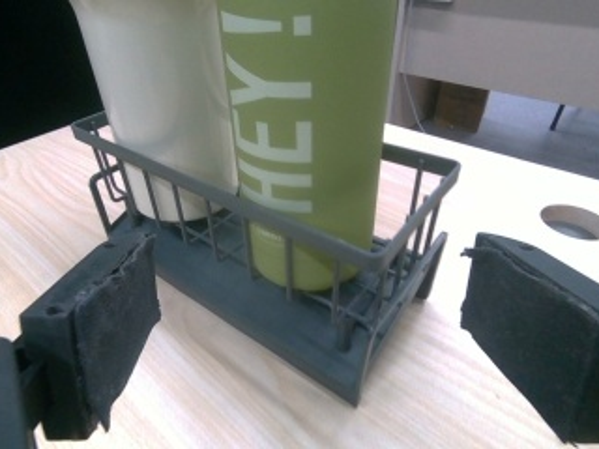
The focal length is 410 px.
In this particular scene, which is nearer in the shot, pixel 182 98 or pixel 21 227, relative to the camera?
pixel 182 98

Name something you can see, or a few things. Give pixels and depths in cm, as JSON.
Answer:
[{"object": "bottle", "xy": [307, 120], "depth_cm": 15.5}, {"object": "tumbler", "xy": [158, 92], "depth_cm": 21.2}, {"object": "basket", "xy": [270, 309], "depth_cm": 24.7}]

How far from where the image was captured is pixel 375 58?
0.15m

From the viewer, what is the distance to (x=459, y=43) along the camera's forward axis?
1.56m

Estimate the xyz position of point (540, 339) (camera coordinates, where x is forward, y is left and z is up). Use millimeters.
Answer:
(77, -44, -21)

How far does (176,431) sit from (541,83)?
1.67 m

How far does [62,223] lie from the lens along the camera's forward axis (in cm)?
34.6

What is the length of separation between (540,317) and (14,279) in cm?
33.6

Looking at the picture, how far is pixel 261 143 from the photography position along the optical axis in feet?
0.54

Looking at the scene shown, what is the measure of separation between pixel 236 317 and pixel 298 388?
56 millimetres

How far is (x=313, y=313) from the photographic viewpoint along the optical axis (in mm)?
240

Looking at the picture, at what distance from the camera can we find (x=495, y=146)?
6.368 ft

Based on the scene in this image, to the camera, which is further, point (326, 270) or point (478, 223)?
point (478, 223)

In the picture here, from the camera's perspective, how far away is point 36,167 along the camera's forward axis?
42.7 cm

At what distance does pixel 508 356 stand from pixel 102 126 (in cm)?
28.0

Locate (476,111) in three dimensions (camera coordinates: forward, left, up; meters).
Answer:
(2.027, -0.855, 0.550)

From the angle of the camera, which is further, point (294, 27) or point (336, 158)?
point (336, 158)

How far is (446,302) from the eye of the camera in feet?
0.91
